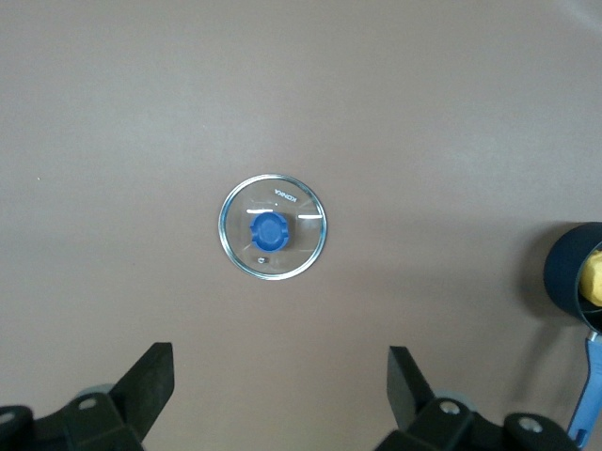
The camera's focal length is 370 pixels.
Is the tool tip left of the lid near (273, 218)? no
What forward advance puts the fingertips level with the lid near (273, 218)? ~0.375 metres
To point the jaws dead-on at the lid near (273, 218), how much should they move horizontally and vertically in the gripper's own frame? left: 0.035 metres, then up: 0.046 metres
